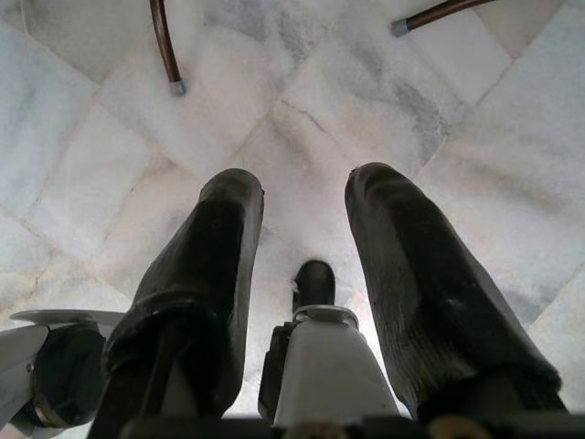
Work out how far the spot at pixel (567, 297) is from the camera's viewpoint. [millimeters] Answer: 638 mm
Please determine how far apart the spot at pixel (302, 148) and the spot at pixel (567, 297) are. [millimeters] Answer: 537 mm
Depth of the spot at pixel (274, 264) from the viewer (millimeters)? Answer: 656 mm
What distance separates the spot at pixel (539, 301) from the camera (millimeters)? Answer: 640 mm
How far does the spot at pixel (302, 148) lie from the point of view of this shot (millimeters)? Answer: 657 mm
